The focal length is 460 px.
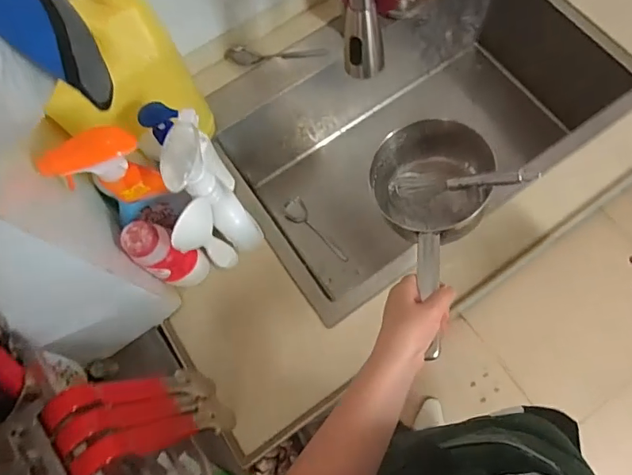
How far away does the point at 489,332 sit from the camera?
143.6 cm

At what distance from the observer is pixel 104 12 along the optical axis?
1.852 feet

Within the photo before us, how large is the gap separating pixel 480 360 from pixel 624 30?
3.199ft

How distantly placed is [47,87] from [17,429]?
0.814 feet

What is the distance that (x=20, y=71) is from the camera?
300mm

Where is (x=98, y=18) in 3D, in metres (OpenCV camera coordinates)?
(-0.255, -0.258, 0.567)

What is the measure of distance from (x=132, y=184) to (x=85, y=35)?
19.7 centimetres

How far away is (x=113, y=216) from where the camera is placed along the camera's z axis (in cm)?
63.2

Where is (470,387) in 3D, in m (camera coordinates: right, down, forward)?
(0.479, 0.463, 1.394)

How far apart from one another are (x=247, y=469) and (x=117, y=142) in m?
0.44

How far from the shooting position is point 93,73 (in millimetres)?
388

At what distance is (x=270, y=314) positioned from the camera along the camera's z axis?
26.28 inches

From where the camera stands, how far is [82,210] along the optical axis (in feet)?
1.77

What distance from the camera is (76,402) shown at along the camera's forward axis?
0.36 m

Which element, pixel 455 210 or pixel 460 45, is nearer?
pixel 455 210

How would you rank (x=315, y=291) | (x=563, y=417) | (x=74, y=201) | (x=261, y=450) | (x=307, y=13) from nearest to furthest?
(x=74, y=201) < (x=261, y=450) < (x=315, y=291) < (x=307, y=13) < (x=563, y=417)

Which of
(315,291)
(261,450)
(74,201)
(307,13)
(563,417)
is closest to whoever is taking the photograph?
(74,201)

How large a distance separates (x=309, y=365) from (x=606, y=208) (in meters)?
1.36

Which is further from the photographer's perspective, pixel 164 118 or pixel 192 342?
pixel 192 342

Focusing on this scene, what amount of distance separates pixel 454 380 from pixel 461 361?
65 millimetres

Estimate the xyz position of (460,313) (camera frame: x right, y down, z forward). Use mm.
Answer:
(472, 247, 1471)

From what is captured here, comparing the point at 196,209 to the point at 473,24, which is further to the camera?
the point at 473,24

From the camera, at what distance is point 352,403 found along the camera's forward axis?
0.41m
